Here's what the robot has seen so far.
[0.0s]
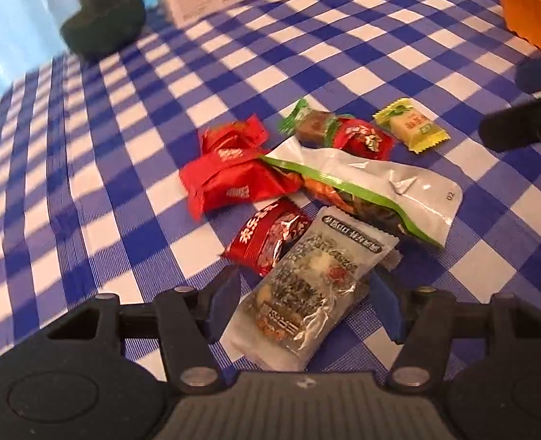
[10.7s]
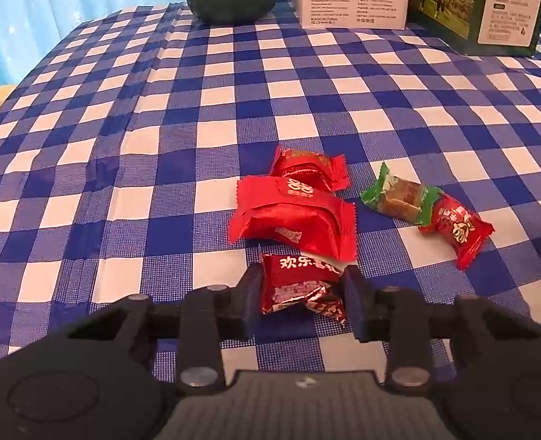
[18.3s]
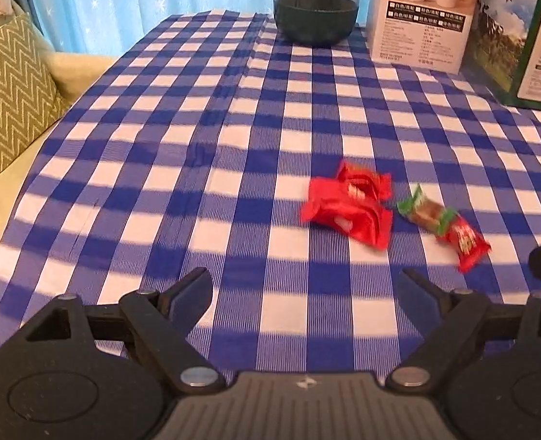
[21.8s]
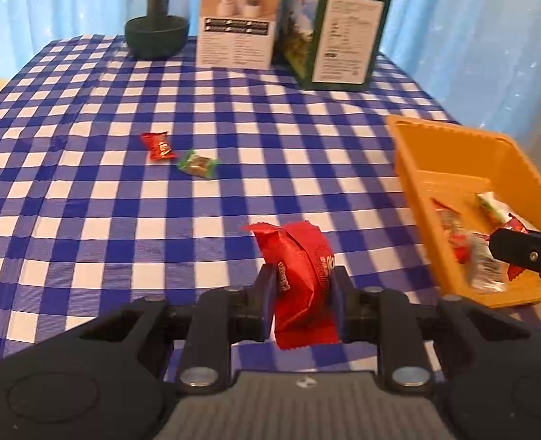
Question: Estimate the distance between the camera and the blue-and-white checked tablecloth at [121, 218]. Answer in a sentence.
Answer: The camera sees the blue-and-white checked tablecloth at [121, 218] at a depth of 0.339 m.

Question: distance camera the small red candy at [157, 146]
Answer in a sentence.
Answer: The distance from the camera to the small red candy at [157, 146] is 0.399 m.

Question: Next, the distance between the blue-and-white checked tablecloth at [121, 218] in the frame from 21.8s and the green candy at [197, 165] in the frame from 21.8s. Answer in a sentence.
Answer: The segment joining the blue-and-white checked tablecloth at [121, 218] in the frame from 21.8s and the green candy at [197, 165] in the frame from 21.8s has a length of 0.103 m.

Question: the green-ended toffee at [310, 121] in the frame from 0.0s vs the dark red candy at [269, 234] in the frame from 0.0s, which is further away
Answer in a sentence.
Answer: Looking at the green-ended toffee at [310, 121] in the frame from 0.0s and the dark red candy at [269, 234] in the frame from 0.0s, the one further back is the green-ended toffee.

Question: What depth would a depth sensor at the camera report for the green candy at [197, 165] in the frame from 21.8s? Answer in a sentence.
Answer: The estimated depth of the green candy at [197, 165] in the frame from 21.8s from the camera is 0.389 m.

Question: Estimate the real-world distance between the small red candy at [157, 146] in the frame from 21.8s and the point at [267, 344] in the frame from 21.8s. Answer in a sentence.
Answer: A string stretched from the small red candy at [157, 146] in the frame from 21.8s to the point at [267, 344] in the frame from 21.8s would measure 0.255 m.

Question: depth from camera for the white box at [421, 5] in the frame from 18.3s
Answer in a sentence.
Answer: The white box at [421, 5] in the frame from 18.3s has a depth from the camera of 0.378 m.

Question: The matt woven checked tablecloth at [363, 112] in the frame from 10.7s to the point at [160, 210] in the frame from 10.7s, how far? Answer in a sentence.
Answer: Going straight from the matt woven checked tablecloth at [363, 112] in the frame from 10.7s to the point at [160, 210] in the frame from 10.7s covers 0.165 m.

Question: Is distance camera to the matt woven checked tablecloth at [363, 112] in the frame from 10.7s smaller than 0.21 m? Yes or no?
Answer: no

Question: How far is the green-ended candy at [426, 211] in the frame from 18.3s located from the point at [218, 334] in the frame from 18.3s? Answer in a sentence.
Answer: The vector from the green-ended candy at [426, 211] in the frame from 18.3s to the point at [218, 334] in the frame from 18.3s has a length of 0.173 m.

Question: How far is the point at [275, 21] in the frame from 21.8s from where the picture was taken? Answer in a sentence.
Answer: Looking through the camera, the point at [275, 21] in the frame from 21.8s is about 0.543 m away.

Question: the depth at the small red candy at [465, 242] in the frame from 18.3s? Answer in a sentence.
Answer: From the look of it, the small red candy at [465, 242] in the frame from 18.3s is 0.230 m from the camera.

